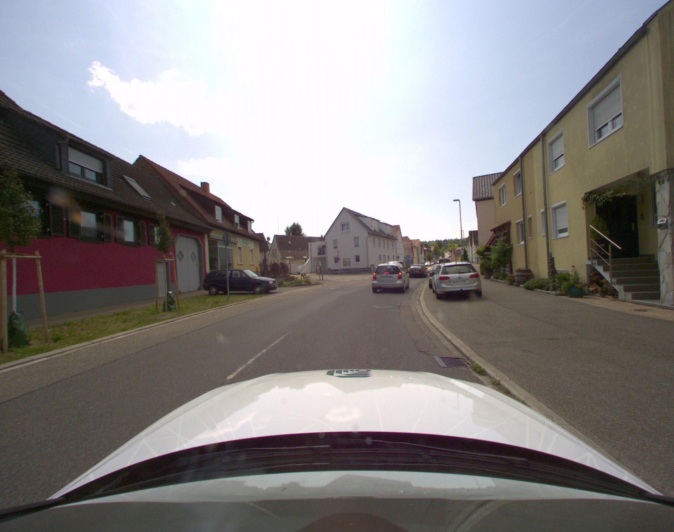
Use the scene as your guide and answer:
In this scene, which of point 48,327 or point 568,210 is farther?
point 568,210

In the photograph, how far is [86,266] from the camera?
434 inches

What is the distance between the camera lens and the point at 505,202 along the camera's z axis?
17596mm

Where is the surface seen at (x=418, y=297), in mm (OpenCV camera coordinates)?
(3810, 1427, 12586)

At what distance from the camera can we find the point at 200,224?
19.0m

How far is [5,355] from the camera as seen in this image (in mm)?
5062

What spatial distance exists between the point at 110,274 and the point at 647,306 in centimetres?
1848

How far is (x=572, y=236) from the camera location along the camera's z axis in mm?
9990

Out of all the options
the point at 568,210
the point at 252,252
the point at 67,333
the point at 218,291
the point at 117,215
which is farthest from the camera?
the point at 252,252

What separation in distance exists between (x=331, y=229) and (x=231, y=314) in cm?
4069

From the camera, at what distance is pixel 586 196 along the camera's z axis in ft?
29.8

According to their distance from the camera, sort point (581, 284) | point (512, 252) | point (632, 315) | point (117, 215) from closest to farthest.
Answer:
1. point (632, 315)
2. point (581, 284)
3. point (117, 215)
4. point (512, 252)

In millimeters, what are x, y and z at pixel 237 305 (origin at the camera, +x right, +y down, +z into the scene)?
(-3940, 1560, 11033)

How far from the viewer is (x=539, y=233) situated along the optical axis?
1275cm

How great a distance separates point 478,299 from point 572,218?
4558 mm

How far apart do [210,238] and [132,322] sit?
46.9ft

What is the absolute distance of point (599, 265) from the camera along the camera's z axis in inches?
337

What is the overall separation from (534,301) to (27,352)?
12.5 metres

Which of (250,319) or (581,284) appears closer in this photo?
(250,319)

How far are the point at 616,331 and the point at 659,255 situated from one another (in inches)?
139

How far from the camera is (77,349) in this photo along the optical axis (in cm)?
552

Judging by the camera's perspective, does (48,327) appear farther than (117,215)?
No

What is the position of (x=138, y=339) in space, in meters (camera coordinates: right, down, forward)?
(-4.31, 1.58, 6.09)
